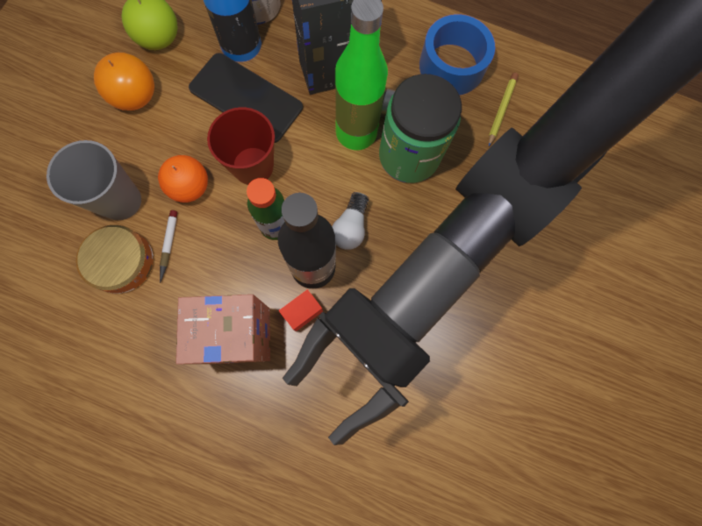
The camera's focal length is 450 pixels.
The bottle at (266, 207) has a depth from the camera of 50.5 cm.
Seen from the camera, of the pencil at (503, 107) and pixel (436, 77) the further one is the pencil at (503, 107).
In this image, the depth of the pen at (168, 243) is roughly 59.3 cm.
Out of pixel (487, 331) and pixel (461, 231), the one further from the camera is pixel (487, 331).
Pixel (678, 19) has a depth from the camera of 24.2 cm.
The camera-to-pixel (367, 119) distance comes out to 56.3 cm.
